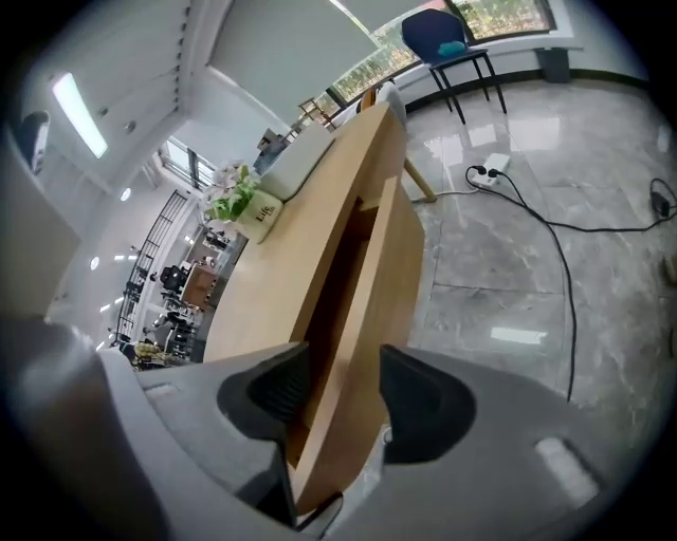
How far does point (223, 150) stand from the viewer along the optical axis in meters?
2.495

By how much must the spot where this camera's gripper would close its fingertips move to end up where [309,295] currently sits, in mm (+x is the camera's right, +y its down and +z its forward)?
(-25, -26, 43)

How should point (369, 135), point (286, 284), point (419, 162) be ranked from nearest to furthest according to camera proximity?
point (286, 284) < point (369, 135) < point (419, 162)

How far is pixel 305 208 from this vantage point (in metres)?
0.265

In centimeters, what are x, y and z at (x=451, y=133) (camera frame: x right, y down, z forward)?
(71.1, -87.7, 74.4)

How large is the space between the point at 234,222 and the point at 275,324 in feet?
0.826

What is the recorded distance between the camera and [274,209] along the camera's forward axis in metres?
0.359

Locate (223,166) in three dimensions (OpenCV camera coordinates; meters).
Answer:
(-0.247, -0.209, 0.254)

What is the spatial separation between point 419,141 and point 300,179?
1131 mm

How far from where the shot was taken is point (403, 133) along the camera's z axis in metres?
0.366

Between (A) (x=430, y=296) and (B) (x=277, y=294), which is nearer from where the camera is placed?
(B) (x=277, y=294)

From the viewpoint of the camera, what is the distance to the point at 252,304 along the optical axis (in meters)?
0.234

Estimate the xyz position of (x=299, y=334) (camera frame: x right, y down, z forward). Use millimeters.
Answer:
(-40, 63, 141)

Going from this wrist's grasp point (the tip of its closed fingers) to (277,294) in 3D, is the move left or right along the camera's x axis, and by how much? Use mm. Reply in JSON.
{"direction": "left", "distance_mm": 73}

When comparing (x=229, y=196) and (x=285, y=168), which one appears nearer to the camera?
(x=229, y=196)

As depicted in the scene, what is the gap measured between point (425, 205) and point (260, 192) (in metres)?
0.670

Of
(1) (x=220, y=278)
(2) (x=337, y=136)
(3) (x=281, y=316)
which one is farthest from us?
(1) (x=220, y=278)

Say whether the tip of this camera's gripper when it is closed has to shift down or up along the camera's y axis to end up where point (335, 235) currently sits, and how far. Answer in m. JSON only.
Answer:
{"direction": "up", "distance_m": 0.088}

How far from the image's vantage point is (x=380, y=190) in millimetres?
259

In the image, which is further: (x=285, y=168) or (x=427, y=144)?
(x=427, y=144)

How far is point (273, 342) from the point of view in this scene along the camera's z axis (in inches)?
5.81

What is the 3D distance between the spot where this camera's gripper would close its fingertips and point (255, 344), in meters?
0.127

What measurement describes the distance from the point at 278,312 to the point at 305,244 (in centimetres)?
8.7

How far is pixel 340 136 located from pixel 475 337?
703 millimetres

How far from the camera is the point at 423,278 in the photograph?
53.4cm

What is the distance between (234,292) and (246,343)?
23.5cm

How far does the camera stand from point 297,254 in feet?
0.651
